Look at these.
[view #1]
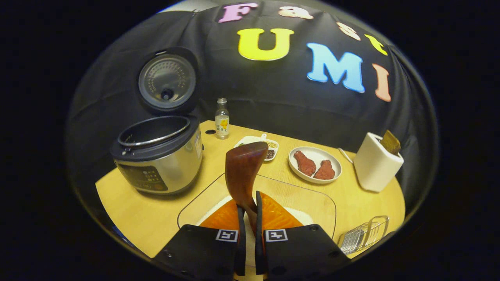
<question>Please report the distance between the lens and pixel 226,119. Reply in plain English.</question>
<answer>Depth: 20.4 in.</answer>
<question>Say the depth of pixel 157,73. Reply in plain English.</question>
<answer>The depth is 8.8 in.</answer>
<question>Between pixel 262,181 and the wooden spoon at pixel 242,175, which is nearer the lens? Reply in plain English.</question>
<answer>I'd say the wooden spoon at pixel 242,175.</answer>
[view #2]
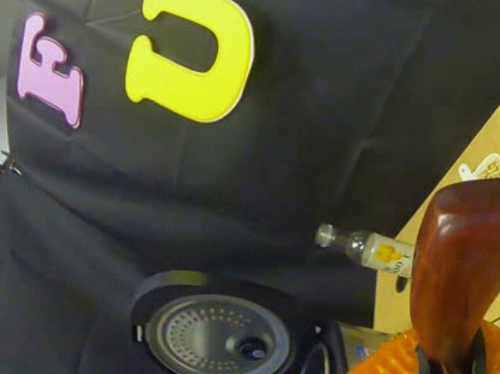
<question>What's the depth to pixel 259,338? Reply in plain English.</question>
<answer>About 19.7 in.</answer>
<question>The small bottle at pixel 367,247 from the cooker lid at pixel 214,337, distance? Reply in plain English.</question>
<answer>11.4 in or so.</answer>
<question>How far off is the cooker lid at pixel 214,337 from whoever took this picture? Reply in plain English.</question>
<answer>I'd say 19.6 in.</answer>
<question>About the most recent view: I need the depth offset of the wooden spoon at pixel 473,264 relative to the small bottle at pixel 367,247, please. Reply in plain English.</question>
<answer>Depth difference is -20.3 in.</answer>
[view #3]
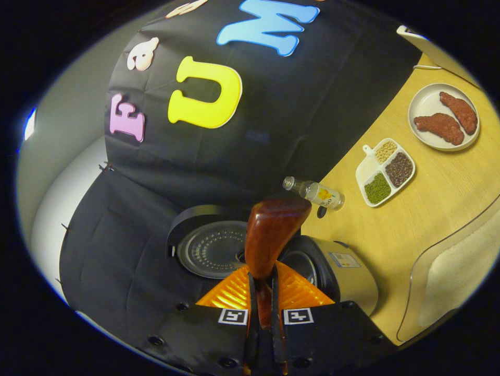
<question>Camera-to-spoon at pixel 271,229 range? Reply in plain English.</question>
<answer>About 3.3 in.</answer>
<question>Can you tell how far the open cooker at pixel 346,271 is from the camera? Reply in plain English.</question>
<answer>It's roughly 8.0 in from the lens.</answer>
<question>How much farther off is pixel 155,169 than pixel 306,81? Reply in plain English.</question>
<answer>Just about 14.8 in.</answer>
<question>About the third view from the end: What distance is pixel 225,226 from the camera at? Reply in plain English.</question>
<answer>Estimated at 2.9 in.</answer>
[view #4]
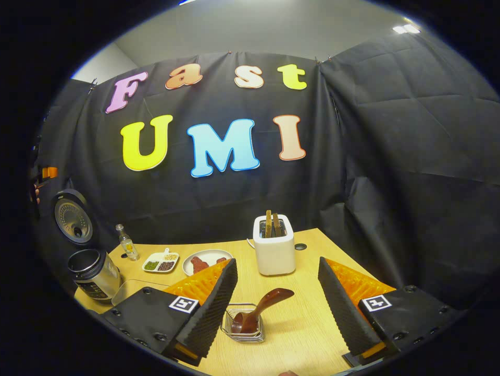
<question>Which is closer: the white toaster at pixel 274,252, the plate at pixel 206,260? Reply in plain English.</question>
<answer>Looks like the white toaster.</answer>
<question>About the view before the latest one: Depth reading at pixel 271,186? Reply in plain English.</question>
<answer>Depth: 30.6 in.</answer>
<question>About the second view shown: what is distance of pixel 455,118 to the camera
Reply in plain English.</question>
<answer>Approximately 25.8 in.</answer>
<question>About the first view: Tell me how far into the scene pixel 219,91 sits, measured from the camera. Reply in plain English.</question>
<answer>Roughly 27.6 in.</answer>
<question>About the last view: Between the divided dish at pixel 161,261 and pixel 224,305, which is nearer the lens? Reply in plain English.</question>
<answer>Pixel 224,305, I think.</answer>
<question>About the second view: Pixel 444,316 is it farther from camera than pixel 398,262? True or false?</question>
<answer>false</answer>
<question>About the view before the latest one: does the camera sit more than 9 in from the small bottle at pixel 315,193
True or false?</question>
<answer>true</answer>
